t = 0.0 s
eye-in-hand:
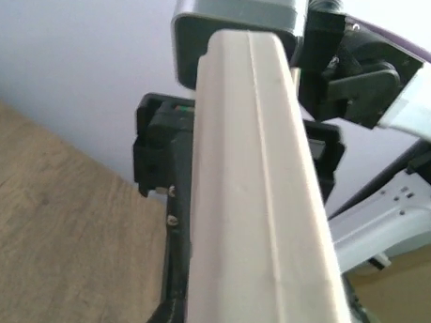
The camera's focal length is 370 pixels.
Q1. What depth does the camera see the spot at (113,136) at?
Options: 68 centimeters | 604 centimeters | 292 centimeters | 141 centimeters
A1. 68 centimeters

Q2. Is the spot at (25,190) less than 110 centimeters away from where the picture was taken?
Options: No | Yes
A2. Yes

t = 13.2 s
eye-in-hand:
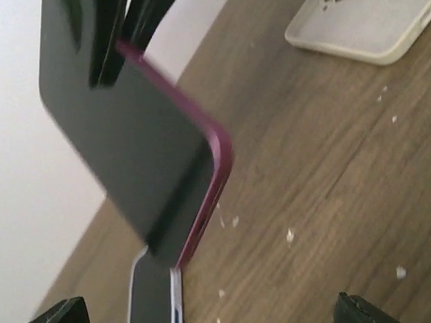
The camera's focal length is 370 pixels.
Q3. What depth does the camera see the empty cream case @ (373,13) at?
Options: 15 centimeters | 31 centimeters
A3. 31 centimeters

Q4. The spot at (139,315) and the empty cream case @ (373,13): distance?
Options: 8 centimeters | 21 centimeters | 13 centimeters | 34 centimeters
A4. 34 centimeters

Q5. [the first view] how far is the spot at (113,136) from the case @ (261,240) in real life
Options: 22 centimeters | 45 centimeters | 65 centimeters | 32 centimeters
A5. 65 centimeters

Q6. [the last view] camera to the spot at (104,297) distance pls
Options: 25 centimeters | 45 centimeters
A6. 45 centimeters

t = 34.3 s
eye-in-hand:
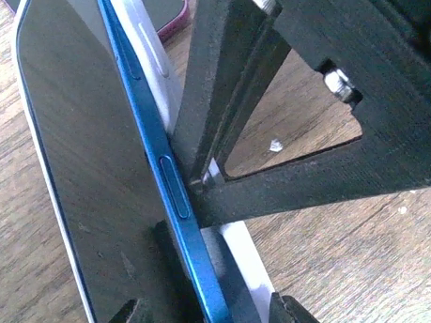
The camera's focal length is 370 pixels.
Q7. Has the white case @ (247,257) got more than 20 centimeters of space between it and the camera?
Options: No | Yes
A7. No

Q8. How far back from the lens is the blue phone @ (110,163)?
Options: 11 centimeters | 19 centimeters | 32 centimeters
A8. 11 centimeters

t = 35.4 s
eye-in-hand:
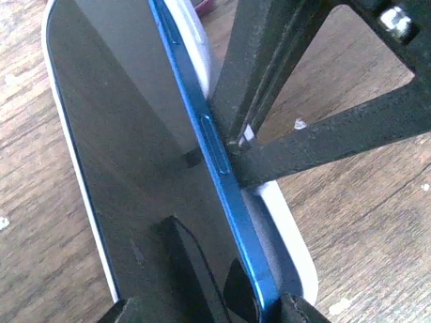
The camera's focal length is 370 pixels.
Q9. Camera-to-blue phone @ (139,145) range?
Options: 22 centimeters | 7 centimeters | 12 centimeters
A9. 12 centimeters

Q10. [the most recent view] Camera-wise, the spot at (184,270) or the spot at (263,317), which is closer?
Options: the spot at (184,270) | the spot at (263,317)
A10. the spot at (263,317)

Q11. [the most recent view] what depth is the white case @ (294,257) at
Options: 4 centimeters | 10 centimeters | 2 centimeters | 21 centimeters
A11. 10 centimeters

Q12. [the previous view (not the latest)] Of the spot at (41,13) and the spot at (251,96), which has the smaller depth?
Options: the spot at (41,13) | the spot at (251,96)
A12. the spot at (251,96)

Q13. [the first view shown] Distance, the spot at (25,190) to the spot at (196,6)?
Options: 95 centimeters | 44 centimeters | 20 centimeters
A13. 44 centimeters

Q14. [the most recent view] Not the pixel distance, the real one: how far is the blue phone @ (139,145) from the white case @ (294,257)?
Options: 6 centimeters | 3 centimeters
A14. 6 centimeters

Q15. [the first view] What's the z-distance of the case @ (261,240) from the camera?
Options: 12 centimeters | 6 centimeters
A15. 6 centimeters

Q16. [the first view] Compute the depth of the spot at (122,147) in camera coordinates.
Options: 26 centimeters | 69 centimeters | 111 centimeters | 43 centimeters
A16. 69 centimeters

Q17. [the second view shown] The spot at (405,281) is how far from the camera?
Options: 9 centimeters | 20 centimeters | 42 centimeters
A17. 20 centimeters

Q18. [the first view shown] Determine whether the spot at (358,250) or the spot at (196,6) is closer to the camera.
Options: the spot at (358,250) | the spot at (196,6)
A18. the spot at (196,6)

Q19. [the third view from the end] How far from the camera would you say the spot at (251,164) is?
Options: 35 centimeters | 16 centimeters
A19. 35 centimeters

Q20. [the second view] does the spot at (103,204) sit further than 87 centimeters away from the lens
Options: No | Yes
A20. No

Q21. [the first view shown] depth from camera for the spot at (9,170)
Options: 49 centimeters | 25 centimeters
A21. 49 centimeters

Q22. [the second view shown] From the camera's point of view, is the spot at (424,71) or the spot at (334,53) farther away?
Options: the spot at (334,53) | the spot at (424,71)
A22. the spot at (334,53)

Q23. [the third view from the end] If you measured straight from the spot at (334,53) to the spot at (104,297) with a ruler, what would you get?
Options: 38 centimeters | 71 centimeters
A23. 38 centimeters

